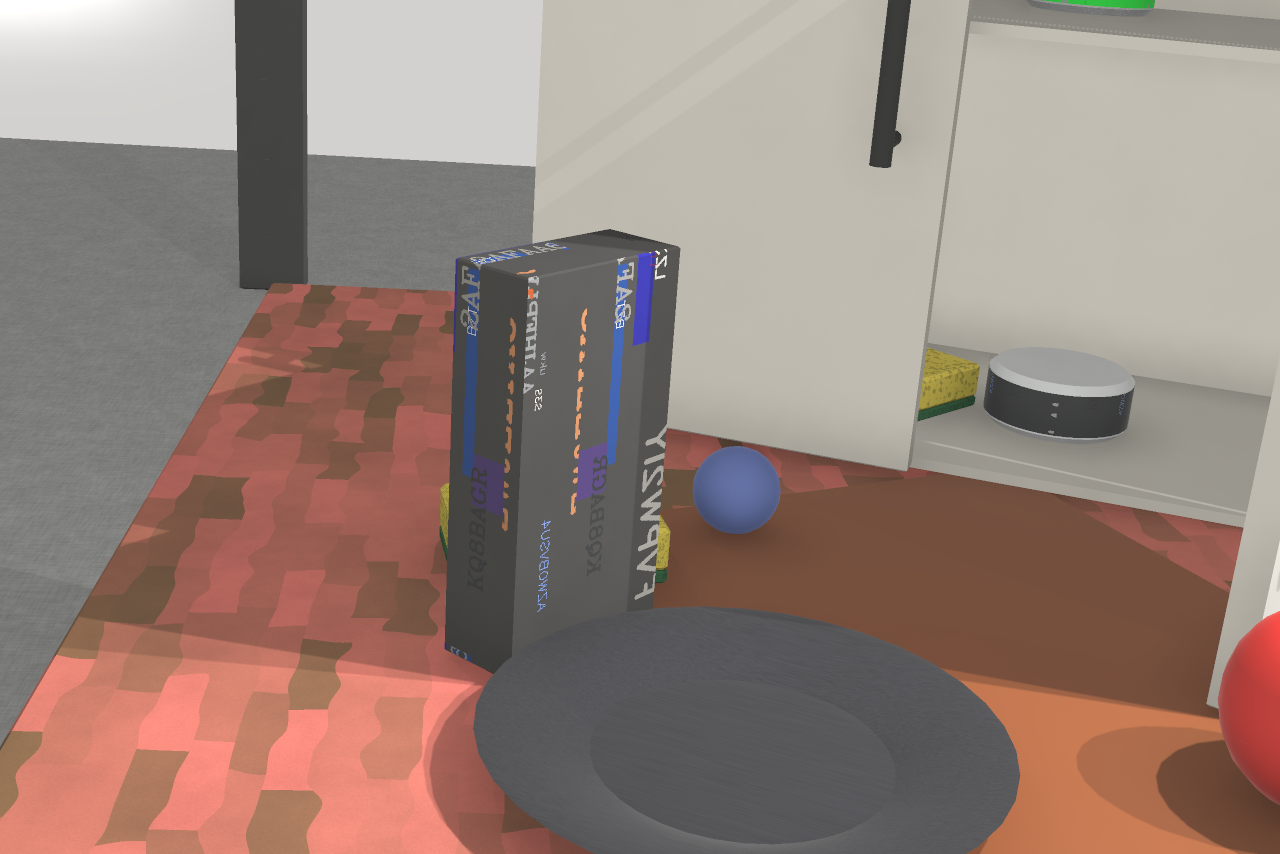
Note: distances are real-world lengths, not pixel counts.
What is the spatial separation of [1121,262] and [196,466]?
602mm

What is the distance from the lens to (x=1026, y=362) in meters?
0.946

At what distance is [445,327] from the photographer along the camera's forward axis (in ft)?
3.562

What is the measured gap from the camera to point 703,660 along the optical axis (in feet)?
2.083

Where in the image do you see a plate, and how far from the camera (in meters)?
(743, 739), 0.587 meters

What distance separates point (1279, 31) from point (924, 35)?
22.5 centimetres

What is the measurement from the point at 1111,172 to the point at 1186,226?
0.193 feet

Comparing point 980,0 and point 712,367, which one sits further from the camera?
point 980,0

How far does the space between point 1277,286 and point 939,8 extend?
36.1 centimetres

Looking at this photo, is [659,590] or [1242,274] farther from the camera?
[1242,274]

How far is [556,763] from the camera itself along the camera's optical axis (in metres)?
0.551

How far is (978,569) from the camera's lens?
2.483 feet

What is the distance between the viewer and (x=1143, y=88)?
100.5 cm

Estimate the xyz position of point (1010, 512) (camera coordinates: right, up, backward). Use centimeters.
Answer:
(19.4, -4.5, -82.9)

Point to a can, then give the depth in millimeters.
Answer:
(1058,395), 907 millimeters

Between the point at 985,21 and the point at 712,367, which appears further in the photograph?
the point at 712,367

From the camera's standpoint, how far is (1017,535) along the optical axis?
800mm

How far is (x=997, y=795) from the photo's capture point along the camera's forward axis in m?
0.542

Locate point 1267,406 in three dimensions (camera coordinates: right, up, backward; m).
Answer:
(0.401, 0.013, -1.014)
